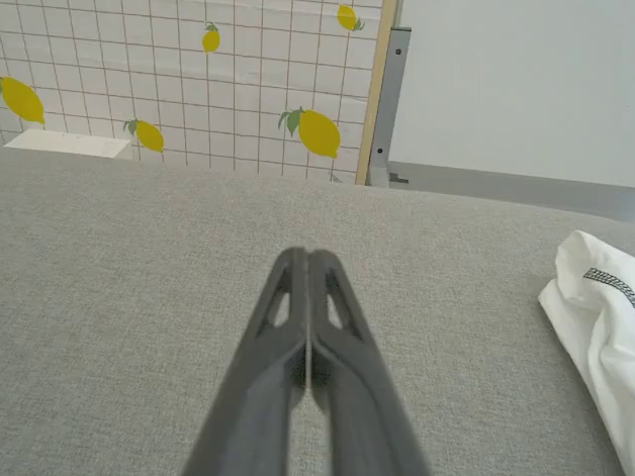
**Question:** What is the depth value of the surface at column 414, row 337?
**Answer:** 0.292 m

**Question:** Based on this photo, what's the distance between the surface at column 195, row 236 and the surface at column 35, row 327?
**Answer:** 0.120 m

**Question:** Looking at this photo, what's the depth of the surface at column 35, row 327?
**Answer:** 0.264 m

